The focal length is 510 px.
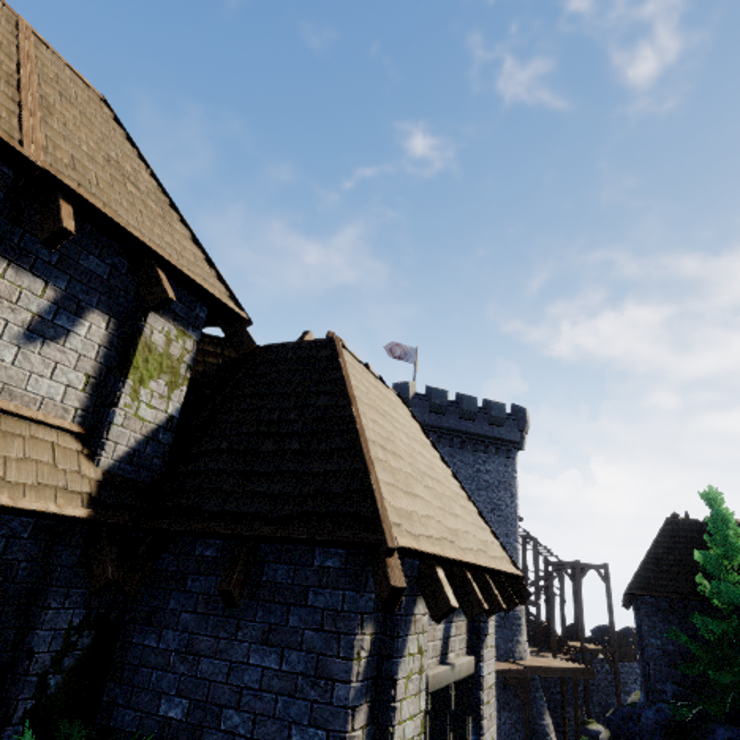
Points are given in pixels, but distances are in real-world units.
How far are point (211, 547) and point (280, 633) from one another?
1318 mm

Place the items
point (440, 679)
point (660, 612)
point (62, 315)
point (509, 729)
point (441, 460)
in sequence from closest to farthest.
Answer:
point (62, 315) < point (440, 679) < point (441, 460) < point (660, 612) < point (509, 729)

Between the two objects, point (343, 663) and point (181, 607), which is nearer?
point (343, 663)

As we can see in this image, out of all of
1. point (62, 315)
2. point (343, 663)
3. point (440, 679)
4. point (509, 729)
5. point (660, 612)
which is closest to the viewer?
point (343, 663)

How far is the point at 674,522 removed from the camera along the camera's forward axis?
912 inches

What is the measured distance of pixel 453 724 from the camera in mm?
7821

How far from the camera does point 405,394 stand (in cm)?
3675

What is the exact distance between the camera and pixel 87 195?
5.34m

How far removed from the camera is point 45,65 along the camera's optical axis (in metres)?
6.57

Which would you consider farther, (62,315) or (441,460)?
(441,460)

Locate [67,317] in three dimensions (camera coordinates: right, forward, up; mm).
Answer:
(-3346, 5701, 617)

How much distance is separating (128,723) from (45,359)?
3.89 metres

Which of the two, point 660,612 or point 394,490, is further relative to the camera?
point 660,612

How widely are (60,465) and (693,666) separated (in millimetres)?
21097

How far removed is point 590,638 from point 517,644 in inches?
579

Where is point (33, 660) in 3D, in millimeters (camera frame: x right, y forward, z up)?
(-3142, 5129, -2688)

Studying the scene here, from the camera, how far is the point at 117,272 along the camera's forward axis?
20.7 feet

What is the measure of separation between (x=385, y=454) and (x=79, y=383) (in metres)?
3.63

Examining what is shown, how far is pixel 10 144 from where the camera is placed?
4607 mm

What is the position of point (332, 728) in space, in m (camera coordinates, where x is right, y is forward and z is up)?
(-0.32, 4.84, -3.17)

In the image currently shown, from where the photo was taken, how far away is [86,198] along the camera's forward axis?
5.28 meters

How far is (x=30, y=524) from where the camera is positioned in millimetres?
5322

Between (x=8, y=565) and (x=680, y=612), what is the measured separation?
2373cm
